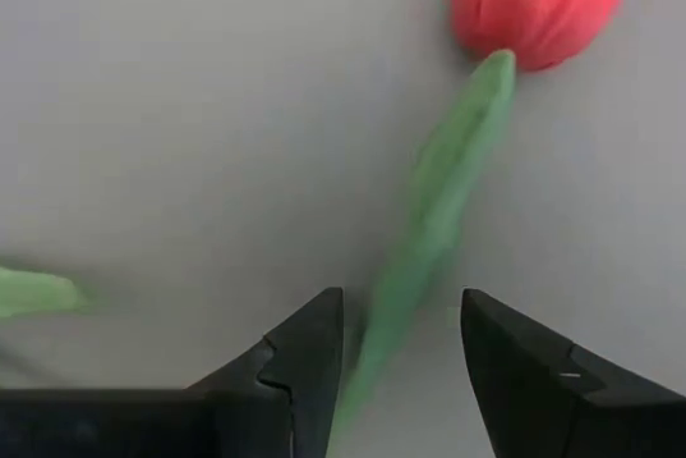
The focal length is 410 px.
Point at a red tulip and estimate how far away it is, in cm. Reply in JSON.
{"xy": [534, 26], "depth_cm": 7.4}
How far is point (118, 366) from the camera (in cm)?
10.7
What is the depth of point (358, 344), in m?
0.11
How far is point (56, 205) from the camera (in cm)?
9.8
